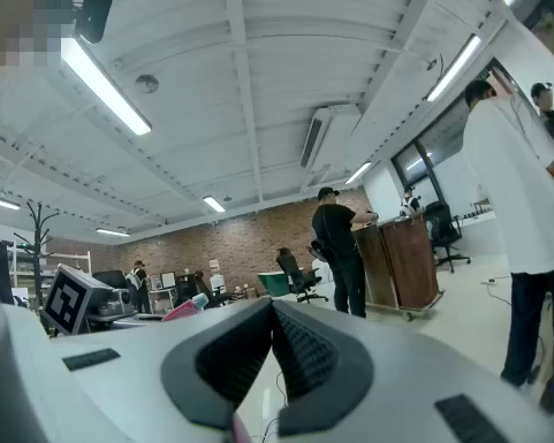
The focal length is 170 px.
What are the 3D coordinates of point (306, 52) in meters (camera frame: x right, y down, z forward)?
(0.322, -1.680, 1.311)

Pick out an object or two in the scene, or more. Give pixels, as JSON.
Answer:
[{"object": "pink bottle", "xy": [186, 312]}]

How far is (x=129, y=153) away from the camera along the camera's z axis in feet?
5.651

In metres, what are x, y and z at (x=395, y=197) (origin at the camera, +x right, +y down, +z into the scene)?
(2.800, -0.545, 3.700)

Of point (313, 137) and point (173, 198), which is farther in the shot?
point (173, 198)

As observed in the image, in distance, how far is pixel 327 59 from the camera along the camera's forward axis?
1.415m

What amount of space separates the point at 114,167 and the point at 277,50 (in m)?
2.759

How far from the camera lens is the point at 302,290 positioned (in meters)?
2.835

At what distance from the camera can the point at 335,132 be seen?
2333 mm

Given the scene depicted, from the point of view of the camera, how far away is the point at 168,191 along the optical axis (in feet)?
10.714

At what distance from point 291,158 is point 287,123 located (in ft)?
3.279

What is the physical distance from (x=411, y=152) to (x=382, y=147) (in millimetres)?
654

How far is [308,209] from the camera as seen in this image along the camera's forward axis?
4912 millimetres

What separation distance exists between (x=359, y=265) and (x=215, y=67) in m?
2.416

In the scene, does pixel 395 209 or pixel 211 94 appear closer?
pixel 211 94

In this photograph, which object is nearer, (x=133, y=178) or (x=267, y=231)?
(x=133, y=178)

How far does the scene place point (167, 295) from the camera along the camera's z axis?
4002mm

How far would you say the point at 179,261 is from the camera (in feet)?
14.352
